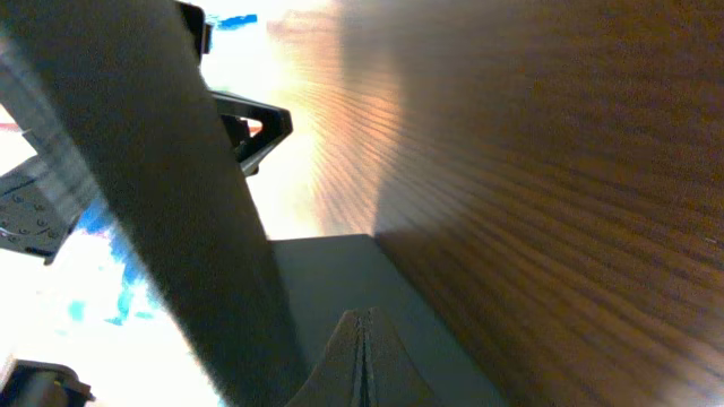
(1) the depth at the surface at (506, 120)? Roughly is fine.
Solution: About 15 centimetres
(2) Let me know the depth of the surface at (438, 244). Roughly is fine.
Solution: About 20 centimetres
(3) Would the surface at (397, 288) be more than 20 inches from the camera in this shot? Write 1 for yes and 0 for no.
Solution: 0
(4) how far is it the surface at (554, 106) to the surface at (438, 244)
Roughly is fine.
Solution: About 10 centimetres
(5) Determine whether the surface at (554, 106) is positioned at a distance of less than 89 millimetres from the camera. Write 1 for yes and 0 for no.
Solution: 0
